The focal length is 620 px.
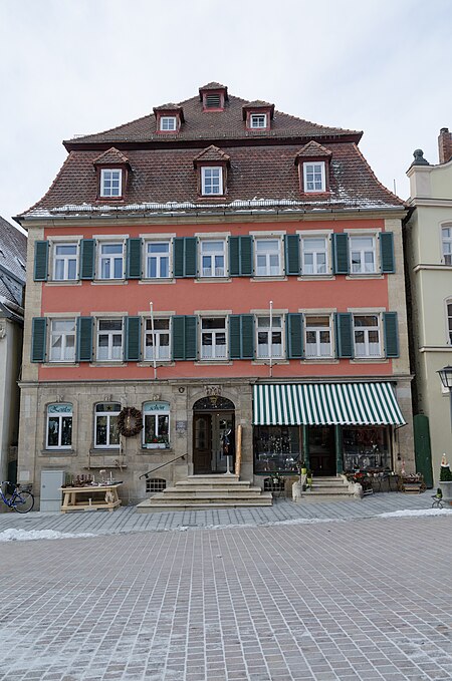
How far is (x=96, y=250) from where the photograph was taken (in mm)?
22750

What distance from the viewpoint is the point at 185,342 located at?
22.0 metres

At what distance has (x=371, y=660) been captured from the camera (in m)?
5.89

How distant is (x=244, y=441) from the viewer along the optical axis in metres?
21.4

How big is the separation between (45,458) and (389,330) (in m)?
12.9

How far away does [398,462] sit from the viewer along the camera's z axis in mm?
21125

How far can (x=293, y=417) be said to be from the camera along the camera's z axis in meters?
20.6

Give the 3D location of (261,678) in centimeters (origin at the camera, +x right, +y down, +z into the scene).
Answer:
(32, 305, 554)

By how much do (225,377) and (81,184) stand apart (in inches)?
375

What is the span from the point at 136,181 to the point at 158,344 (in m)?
6.67

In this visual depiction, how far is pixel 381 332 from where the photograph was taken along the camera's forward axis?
22.1 metres

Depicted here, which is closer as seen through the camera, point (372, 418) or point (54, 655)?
point (54, 655)

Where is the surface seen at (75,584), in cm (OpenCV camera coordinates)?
(-235, 383, 966)

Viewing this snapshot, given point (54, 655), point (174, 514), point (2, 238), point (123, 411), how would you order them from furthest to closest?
point (2, 238) > point (123, 411) > point (174, 514) > point (54, 655)

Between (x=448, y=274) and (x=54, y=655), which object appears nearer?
(x=54, y=655)

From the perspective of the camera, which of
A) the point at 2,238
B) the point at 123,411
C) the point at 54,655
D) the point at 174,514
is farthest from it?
the point at 2,238

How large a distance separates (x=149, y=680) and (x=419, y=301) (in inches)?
752

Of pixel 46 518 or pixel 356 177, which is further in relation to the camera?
pixel 356 177

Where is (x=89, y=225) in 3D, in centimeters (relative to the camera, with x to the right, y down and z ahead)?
(-503, -427, 2277)

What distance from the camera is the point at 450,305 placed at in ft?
73.3

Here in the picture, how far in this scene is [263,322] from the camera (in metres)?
22.4

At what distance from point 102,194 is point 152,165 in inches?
95.4

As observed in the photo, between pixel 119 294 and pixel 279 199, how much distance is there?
6971mm
